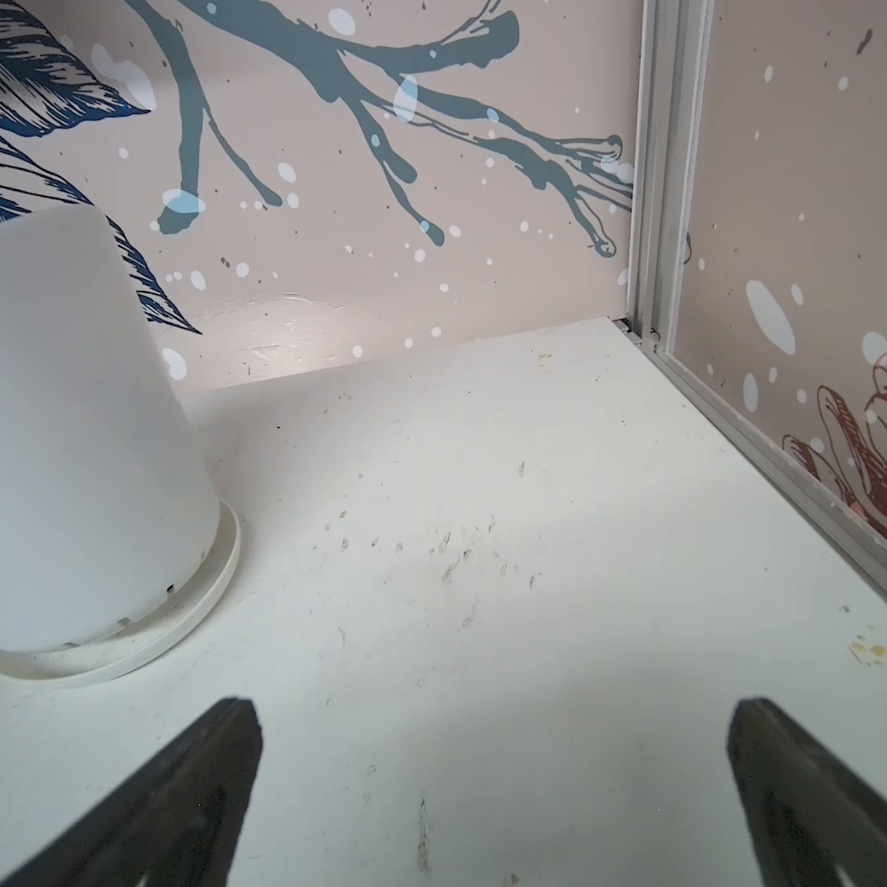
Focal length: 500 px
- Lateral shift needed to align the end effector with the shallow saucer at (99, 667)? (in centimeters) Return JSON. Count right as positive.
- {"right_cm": -17.8}
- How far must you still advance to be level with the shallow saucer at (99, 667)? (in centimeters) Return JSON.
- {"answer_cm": 9.3}
